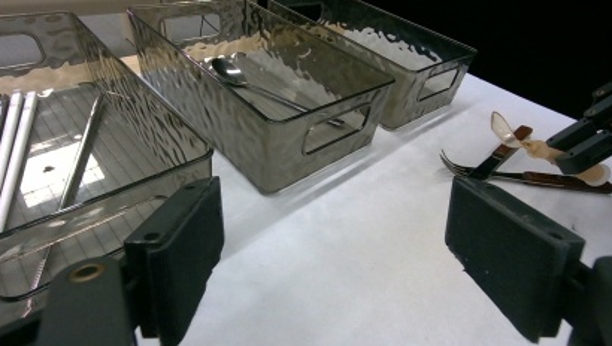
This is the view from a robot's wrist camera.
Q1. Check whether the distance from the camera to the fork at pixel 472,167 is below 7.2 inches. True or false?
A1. false

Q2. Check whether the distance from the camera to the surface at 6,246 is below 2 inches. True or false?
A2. false

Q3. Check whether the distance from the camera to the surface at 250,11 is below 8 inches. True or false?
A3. false

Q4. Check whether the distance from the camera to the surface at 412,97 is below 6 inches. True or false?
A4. false

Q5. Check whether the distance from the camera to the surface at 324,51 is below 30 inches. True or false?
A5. true

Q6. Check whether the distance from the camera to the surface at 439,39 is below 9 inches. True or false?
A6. false

